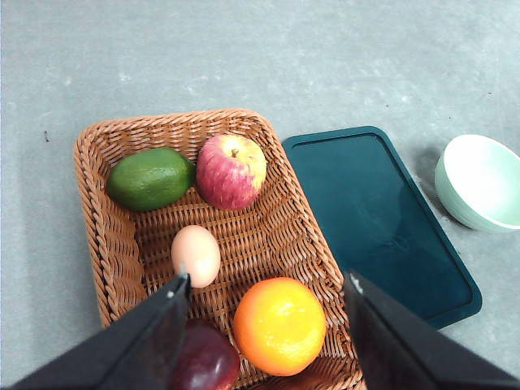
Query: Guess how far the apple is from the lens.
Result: 346 mm
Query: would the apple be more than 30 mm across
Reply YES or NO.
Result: YES
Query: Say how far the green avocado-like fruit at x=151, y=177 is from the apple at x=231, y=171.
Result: 74 mm
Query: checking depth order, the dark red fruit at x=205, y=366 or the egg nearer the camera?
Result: The dark red fruit
